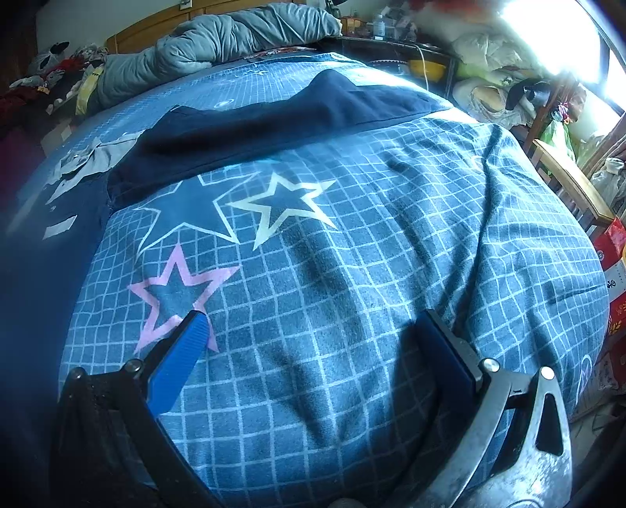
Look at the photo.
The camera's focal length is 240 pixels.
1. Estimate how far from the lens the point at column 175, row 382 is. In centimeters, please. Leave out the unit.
7.2
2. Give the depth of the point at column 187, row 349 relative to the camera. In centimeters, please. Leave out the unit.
8.7
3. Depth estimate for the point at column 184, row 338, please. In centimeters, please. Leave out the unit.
8.5
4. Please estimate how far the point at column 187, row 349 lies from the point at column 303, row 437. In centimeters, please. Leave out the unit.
6.1
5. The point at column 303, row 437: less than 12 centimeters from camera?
Yep.
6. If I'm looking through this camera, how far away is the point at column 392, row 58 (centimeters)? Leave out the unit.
84.9
